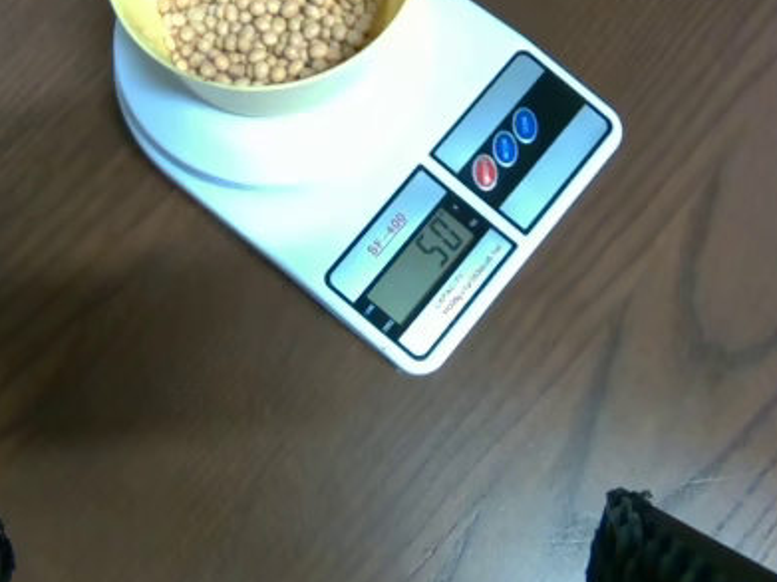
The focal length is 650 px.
1. Figure out the distance from the fingertips to the small blue label @ (525,120).
Something like 9.7 inches.
2. What's the left-right, up-down, front-back correction to get the jaws on the bowl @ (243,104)?
Roughly 0.9 inches to the left, 1.4 inches up and 7.4 inches forward.
3. Along the tool's pointing axis, how far past the tip is the display @ (442,241)?
The display @ (442,241) is 7.6 inches ahead.
4. How long is a straight line from the fingertips to the scale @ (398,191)?
approx 8.2 inches
5. left/right distance from the fingertips to the display @ (442,241)
2.4 inches to the right to line up with the display @ (442,241).
